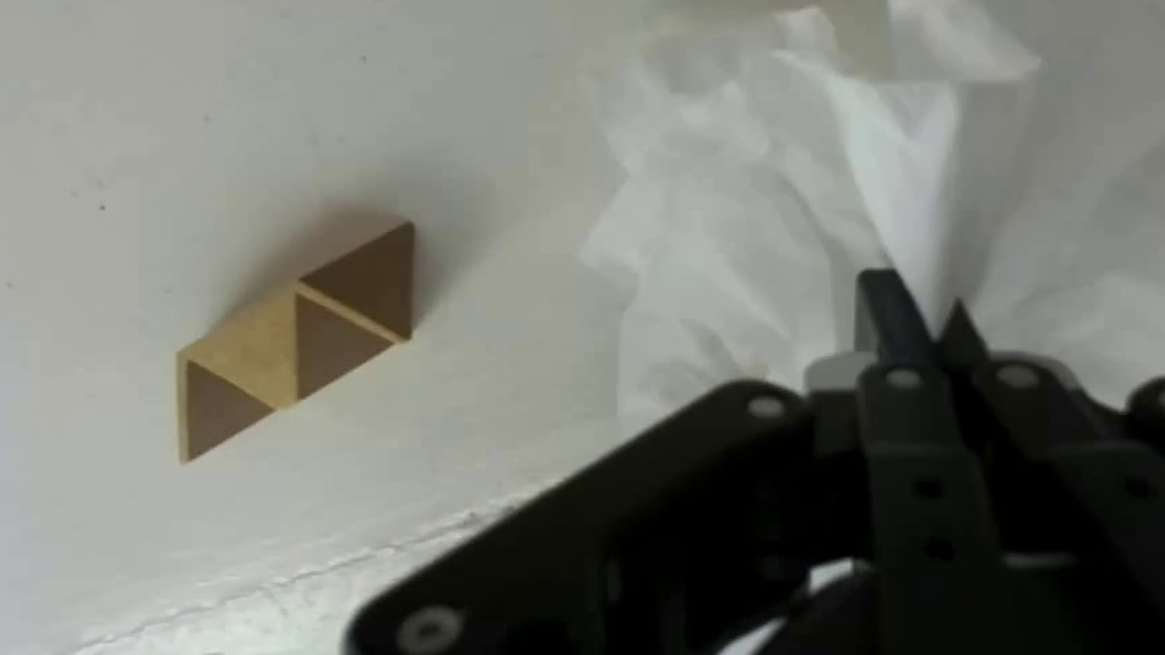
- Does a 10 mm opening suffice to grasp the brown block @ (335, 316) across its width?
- no
